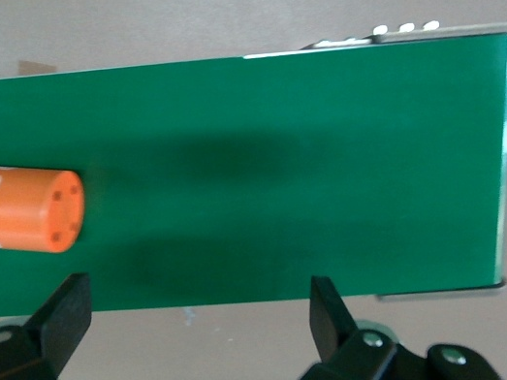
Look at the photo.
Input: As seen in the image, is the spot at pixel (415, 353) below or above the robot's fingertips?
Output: below
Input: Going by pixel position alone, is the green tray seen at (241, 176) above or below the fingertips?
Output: above
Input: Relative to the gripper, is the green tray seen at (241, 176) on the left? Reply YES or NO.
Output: NO
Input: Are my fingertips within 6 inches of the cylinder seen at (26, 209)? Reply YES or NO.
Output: YES
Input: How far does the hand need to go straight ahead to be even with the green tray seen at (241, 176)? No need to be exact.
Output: about 2 inches
